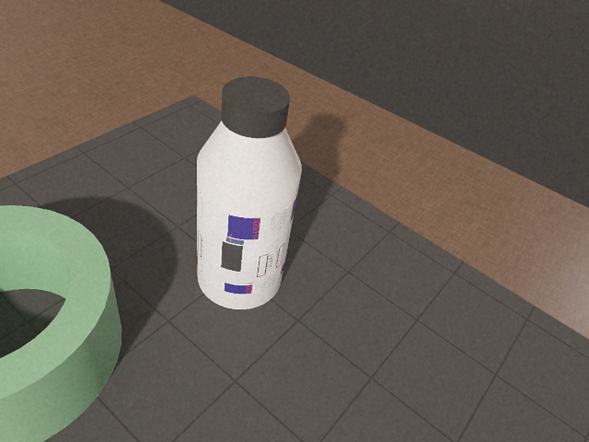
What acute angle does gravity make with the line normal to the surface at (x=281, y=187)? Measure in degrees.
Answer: About 64 deg.
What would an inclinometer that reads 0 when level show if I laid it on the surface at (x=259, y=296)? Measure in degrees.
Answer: About 90 deg.
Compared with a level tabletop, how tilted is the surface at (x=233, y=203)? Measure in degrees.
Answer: About 90 deg.
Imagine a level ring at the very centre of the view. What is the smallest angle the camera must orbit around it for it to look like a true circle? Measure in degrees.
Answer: About 46 deg.
